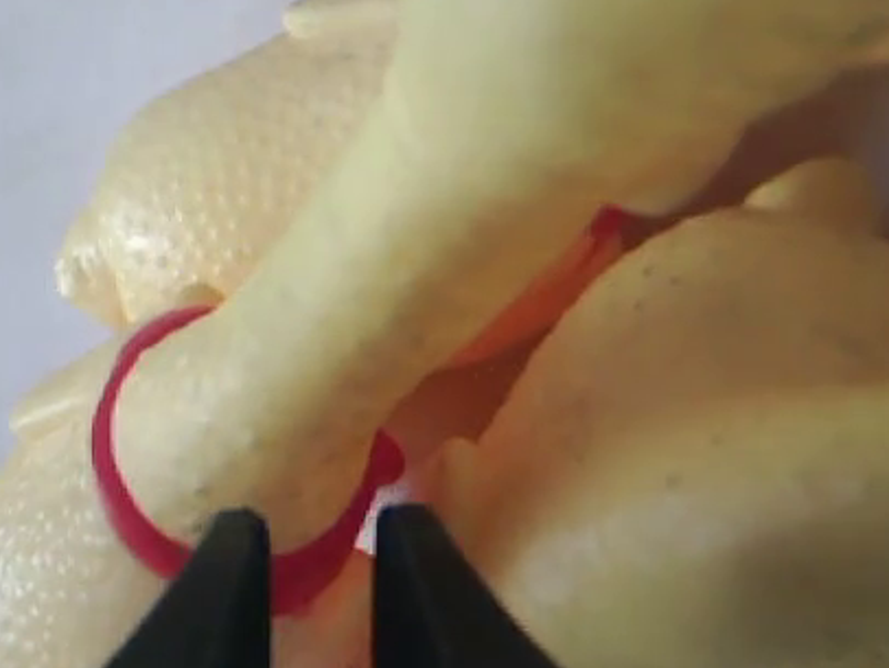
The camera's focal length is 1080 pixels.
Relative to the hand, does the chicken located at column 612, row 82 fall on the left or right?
right

